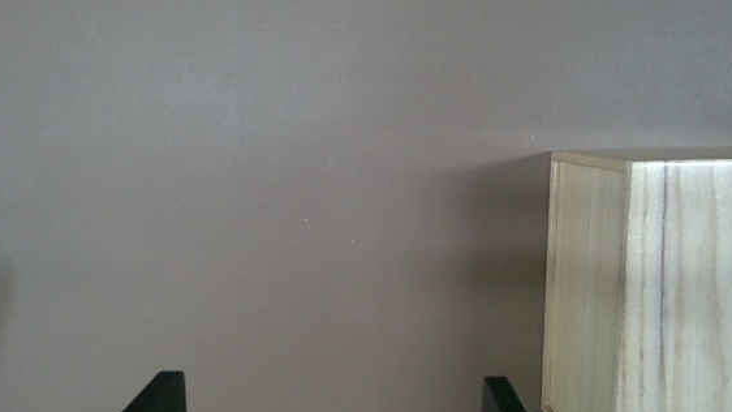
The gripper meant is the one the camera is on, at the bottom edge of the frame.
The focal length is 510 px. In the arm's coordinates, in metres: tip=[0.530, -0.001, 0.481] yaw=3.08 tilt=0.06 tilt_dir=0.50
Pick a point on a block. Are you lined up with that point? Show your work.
Block: at (662, 316)
Where the gripper would land: (377, 216)
Offset right in the picture ≈ 0.255 m
Offset up in the picture ≈ -0.064 m
Picture right, in the arm's axes = (cos(yaw), sin(yaw)) = (cos(3.08), sin(3.08)) = (-0.998, 0.062)
Picture up, in the arm's axes = (-sin(yaw), cos(yaw)) = (-0.062, -0.998)
Move = offset right × picture right + offset up × picture up = 0.255 × (-0.998, 0.062) + (-0.064) × (-0.062, -0.998) = (-0.251, 0.080) m
Goal = tip + move = (0.530, -0.001) + (-0.251, 0.080) = (0.279, 0.079) m
Distance to move = √((-0.251)² + 0.080²) = 0.263 m
Lined up (within 0.02 m)? 0.263 ≥ 0.02, so no
